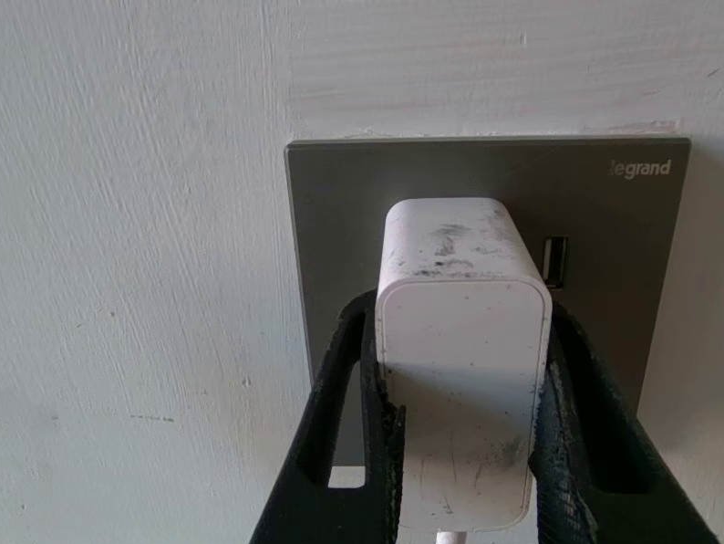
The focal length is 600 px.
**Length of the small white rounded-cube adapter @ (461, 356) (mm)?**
approximately 71 millimeters

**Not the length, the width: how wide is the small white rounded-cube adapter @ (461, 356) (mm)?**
approximately 29 millimeters

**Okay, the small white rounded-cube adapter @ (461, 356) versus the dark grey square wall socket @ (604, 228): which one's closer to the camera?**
the small white rounded-cube adapter

